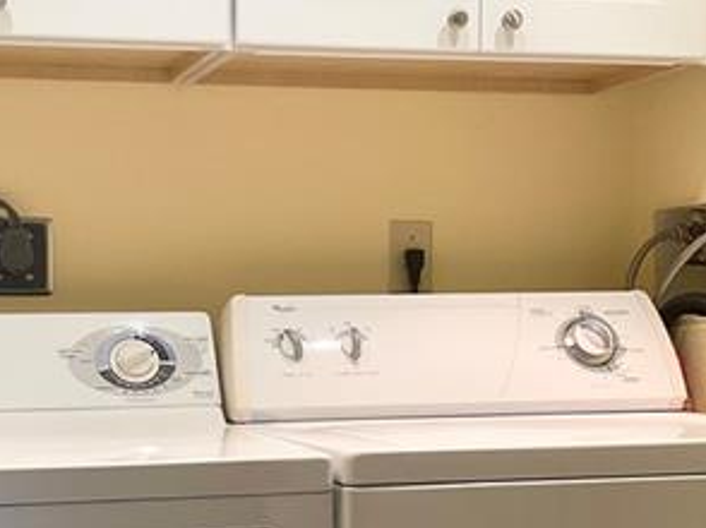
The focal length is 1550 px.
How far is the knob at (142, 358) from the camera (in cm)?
201.4
